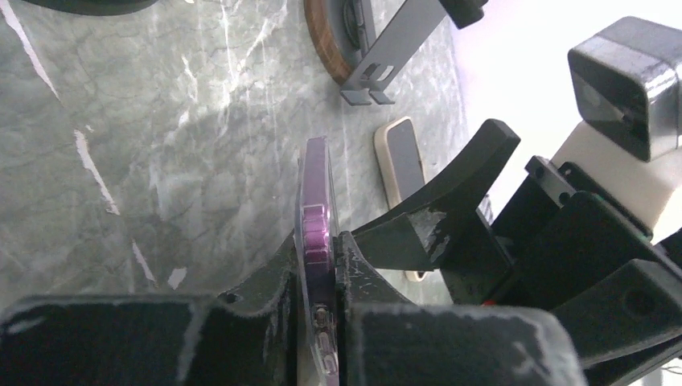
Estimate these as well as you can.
Prompt: Give the 3D distance separating the point at (638, 97) and the point at (400, 263).
Response: ~139 mm

Prompt: At what distance from the camera does the point at (638, 97) appear?
Response: ~113 mm

Prompt: The point at (519, 219) — depth?
Response: ~184 mm

Prompt: What's the distance to the point at (445, 78) from the camera position?
Response: ~519 mm

